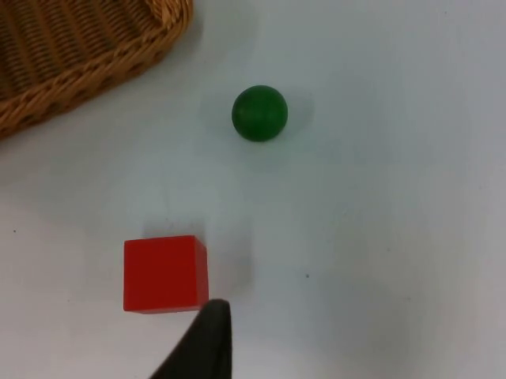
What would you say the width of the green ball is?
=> Somewhere near 4.2 cm.
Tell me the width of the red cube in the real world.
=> Maybe 5.8 cm.
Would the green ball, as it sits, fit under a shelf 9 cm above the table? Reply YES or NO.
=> YES
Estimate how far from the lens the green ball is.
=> The depth is 35.9 cm.
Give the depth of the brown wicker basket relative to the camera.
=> Its depth is about 41.7 cm.
